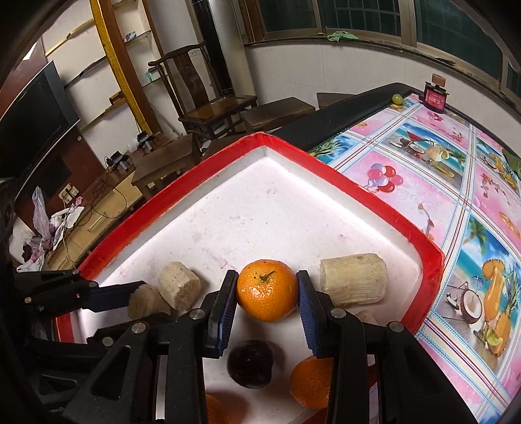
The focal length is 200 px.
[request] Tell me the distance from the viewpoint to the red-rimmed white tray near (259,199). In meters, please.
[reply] 0.18 m
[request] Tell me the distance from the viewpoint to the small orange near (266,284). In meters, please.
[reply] 0.10 m
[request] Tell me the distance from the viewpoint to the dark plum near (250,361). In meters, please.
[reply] 0.09 m
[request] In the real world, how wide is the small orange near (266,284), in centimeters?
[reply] 3 cm
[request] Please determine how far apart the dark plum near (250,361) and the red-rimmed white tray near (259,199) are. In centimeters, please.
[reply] 13 cm
